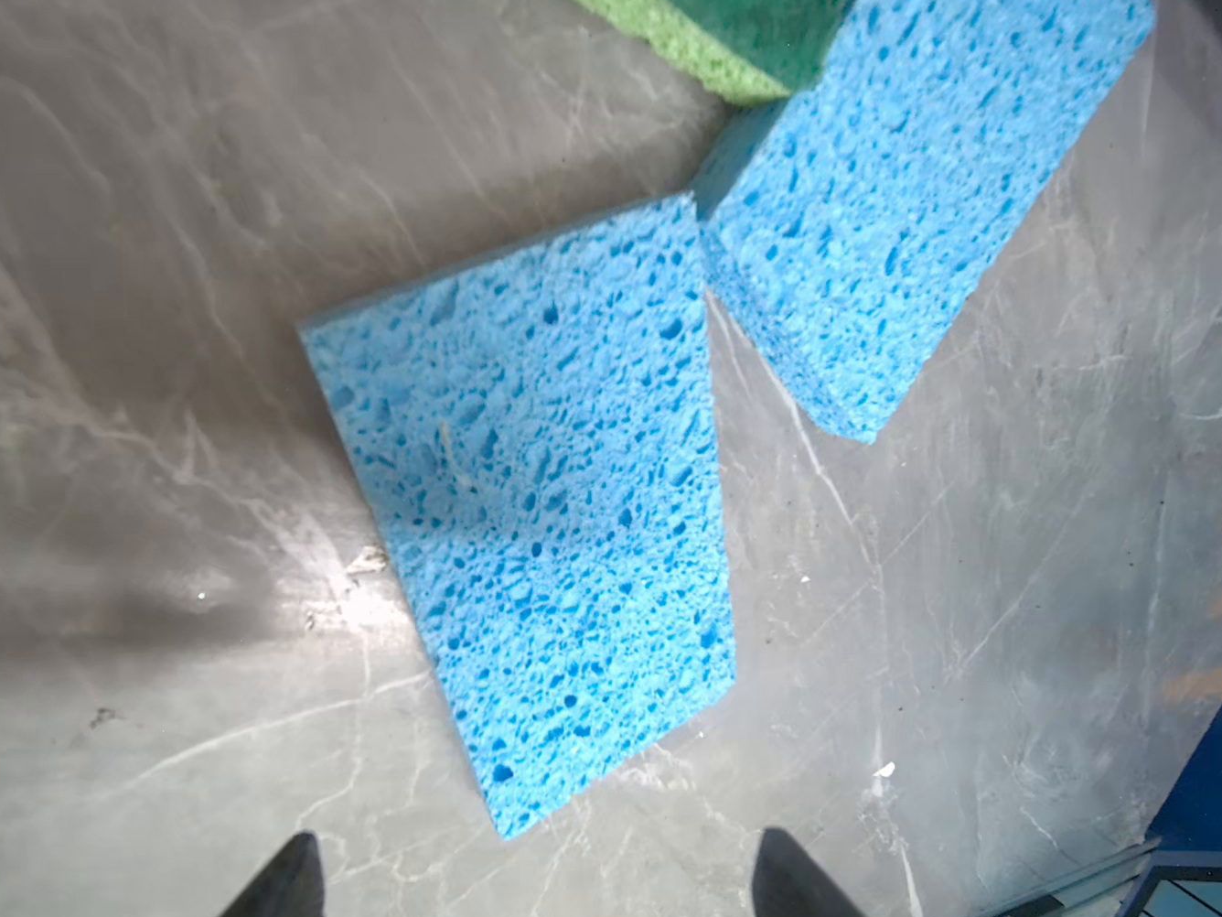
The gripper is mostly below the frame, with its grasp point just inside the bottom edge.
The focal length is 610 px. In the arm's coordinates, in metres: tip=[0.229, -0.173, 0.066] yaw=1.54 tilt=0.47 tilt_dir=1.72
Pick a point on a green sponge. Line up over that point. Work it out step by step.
Green sponge: pixel (748, 33)
Going straight down, the gripper lands at: (444, 705)
Gap right in the image ≈ 0.057 m
Gap up in the image ≈ 0.114 m
Image right, in the arm's axes = (cos(yaw), sin(yaw)) = (cos(1.54), sin(1.54)) = (0.031, 1.000)
Image up, in the arm's axes = (-sin(yaw), cos(yaw)) = (-1.000, 0.031)
Move = gap right * image right + gap up * image up = 0.057 * (0.031, 1.000) + 0.114 * (-1.000, 0.031) = (-0.112, 0.061) m
Goal = tip + move = (0.229, -0.173) + (-0.112, 0.061) = (0.117, -0.112) m
Length of the move = sqrt((-0.112)^2 + 0.061^2) = 0.128 m
Lined up to begin with (within 0.02 m)? 0.128 >= 0.02, so no
